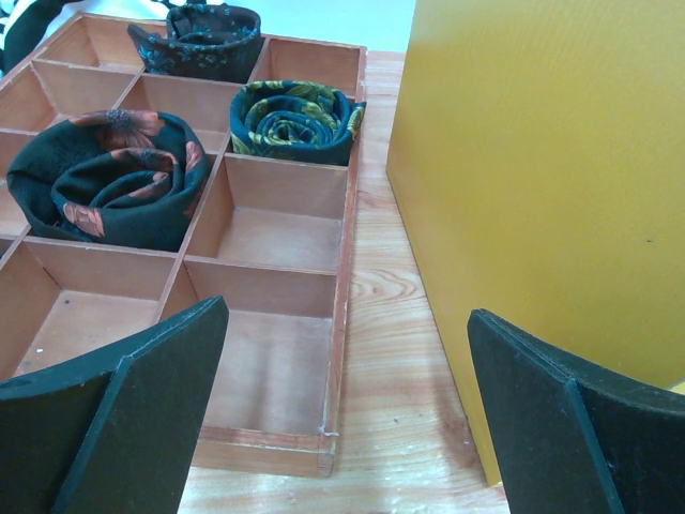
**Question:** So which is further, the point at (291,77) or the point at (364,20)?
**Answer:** point at (364,20)

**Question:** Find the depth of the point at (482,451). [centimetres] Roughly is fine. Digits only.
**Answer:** 20

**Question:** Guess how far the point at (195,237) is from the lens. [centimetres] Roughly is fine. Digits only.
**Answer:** 23

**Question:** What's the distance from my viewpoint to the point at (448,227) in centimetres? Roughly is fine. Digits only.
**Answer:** 23

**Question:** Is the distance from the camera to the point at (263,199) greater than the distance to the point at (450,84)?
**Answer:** Yep

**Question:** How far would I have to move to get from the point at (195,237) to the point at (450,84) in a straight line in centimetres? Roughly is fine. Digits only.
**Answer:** 16

